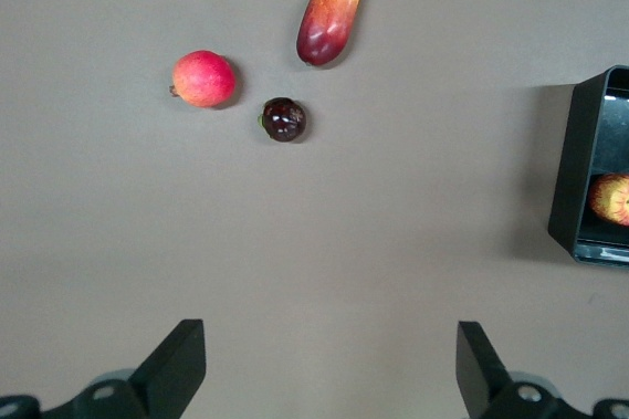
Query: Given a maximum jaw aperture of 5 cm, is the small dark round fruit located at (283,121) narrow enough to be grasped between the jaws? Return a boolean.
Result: false
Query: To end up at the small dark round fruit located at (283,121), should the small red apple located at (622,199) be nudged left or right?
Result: left
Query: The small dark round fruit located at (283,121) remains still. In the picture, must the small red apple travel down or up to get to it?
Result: up
